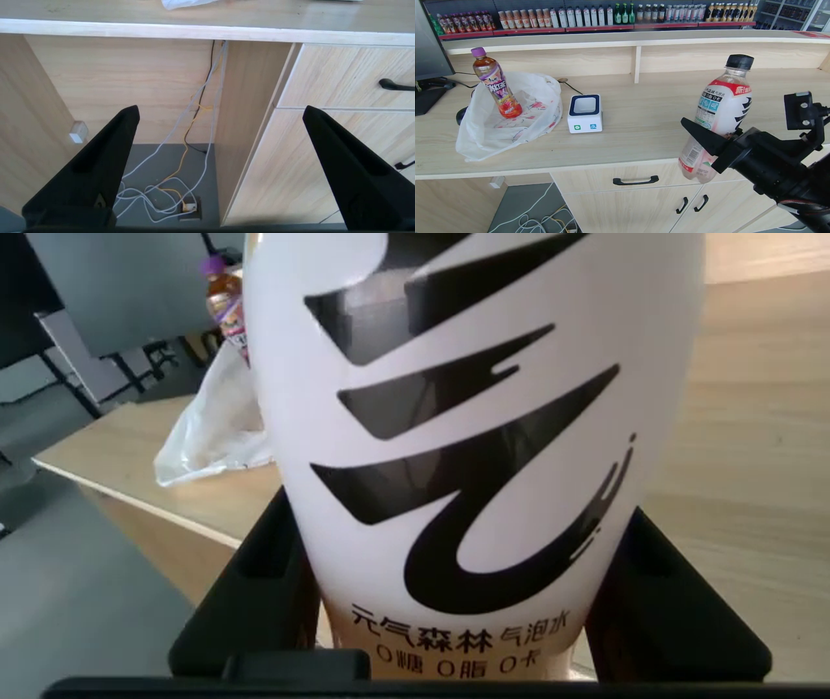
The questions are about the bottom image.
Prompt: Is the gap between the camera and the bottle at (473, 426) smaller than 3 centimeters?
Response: no

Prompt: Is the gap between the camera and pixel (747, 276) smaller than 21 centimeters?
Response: no

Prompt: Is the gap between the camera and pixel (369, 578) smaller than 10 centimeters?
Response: yes

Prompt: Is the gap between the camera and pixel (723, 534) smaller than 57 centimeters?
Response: yes

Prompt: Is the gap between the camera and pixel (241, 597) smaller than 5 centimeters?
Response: no

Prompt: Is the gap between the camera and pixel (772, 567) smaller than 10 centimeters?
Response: no

